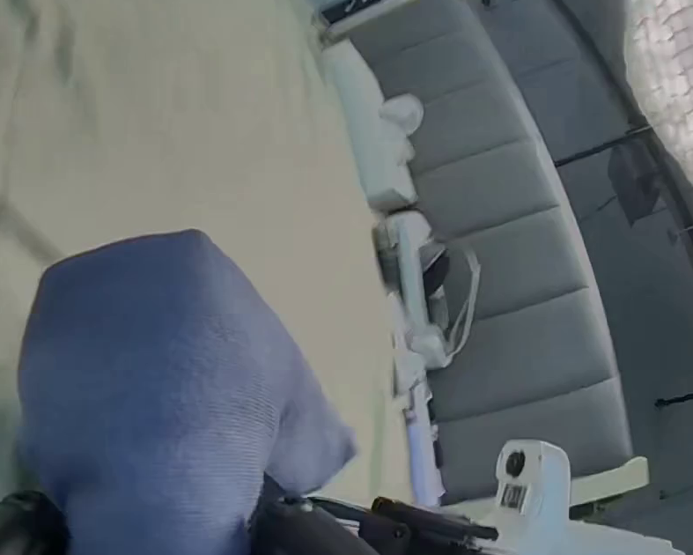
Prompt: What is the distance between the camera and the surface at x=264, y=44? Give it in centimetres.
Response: 53.1 cm

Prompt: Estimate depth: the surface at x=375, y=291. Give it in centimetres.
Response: 69.3 cm

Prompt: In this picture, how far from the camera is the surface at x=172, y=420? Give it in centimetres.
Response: 7.7 cm

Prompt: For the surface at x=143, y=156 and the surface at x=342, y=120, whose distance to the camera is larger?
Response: the surface at x=342, y=120

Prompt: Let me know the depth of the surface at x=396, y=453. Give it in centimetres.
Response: 60.2 cm

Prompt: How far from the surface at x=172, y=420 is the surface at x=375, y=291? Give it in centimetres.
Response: 61.9 cm

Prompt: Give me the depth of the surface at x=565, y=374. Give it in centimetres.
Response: 84.6 cm

